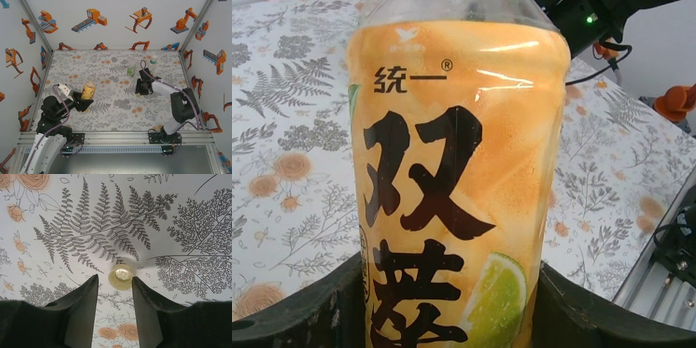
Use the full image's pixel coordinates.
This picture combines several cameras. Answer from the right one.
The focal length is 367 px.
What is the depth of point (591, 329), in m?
0.070
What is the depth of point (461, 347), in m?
0.093
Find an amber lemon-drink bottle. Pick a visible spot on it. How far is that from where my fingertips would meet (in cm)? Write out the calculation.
Where the fingertips would meet: pixel (448, 256), depth ~ 14.9 cm
Amber lemon-drink bottle: pixel (458, 219), depth ~ 8.5 cm
Ahead = object depth - fingertip depth = 8.5 - 14.9 = -6.4 cm
Right of the fingertips ~ 0.2 cm
Down from the fingertips ~ -1.7 cm
Total distance = sqrt(ahead**2 + right**2 + down**2) = sqrt((-6.4)**2 + 0.2**2 + (-1.7)**2) = 6.6 cm
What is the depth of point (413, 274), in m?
0.089
